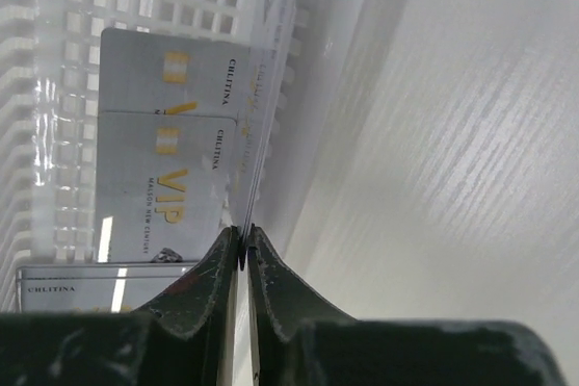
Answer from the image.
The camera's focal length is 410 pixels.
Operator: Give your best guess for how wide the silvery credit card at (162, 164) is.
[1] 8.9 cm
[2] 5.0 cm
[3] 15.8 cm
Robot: 2
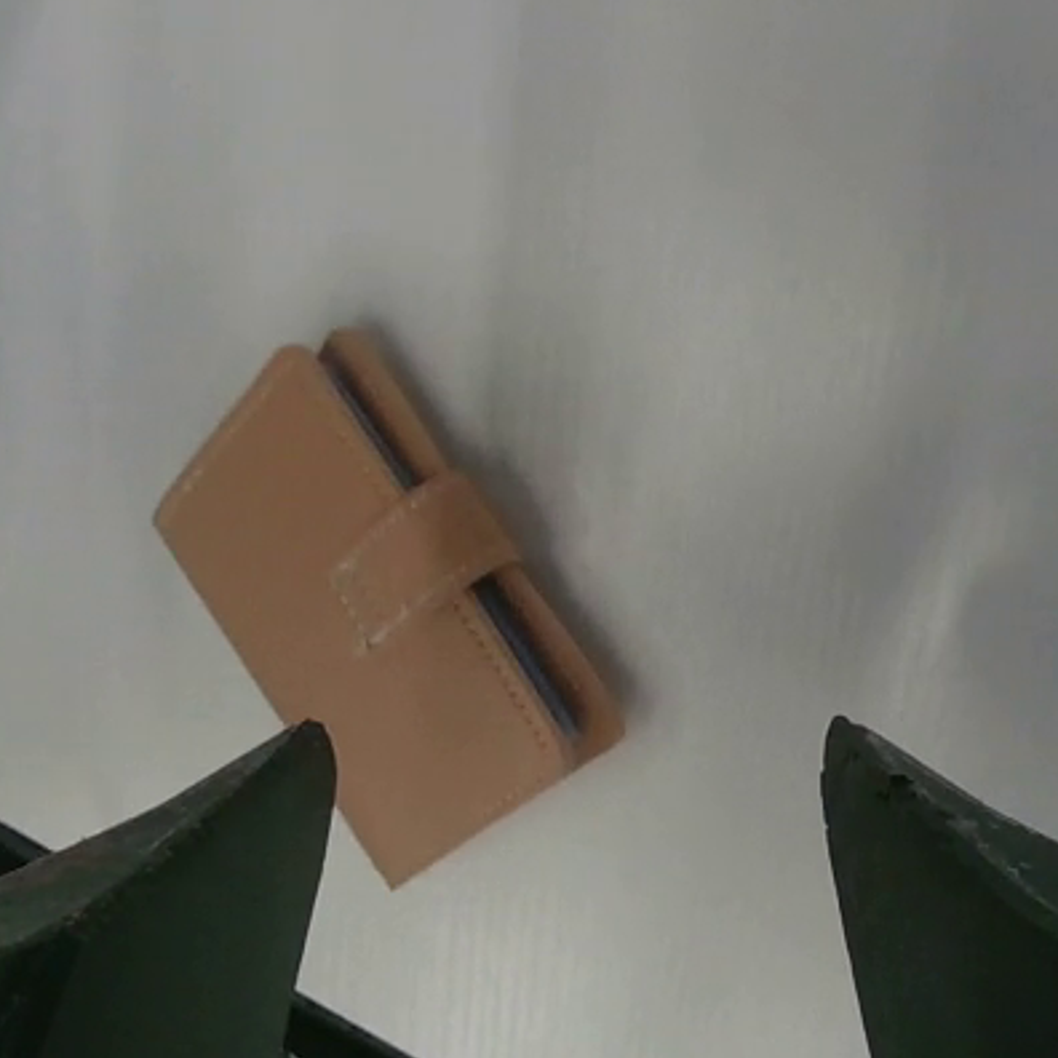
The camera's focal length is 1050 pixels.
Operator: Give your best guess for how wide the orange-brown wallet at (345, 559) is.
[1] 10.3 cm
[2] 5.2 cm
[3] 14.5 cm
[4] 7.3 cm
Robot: 1
